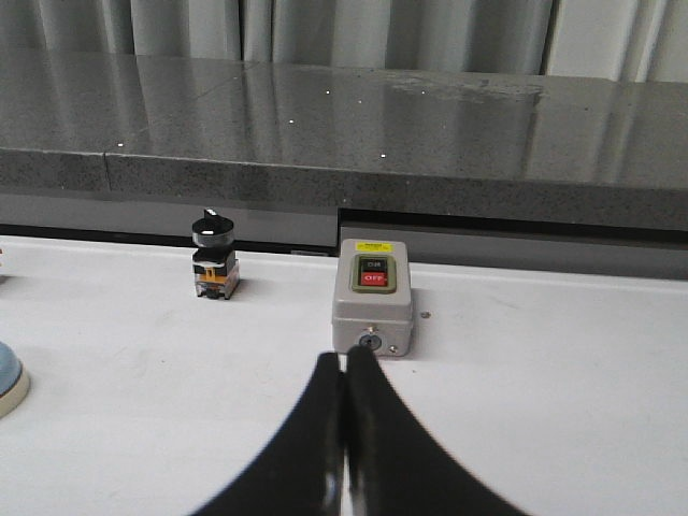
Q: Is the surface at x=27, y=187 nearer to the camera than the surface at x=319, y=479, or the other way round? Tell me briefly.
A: It's the surface at x=319, y=479.
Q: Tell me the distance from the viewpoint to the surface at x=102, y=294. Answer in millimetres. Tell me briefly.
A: Roughly 462 mm from the viewpoint.
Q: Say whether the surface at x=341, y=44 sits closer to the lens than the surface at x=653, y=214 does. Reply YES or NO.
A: NO
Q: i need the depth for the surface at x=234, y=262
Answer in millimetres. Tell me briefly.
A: Its depth is about 468 mm.
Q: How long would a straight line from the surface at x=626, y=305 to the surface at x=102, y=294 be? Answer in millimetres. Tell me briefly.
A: Around 460 mm.
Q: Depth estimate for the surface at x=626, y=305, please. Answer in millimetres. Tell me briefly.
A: It's roughly 473 mm from the lens.
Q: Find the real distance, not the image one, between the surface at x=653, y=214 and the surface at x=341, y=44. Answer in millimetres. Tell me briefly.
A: My estimate is 772 mm.
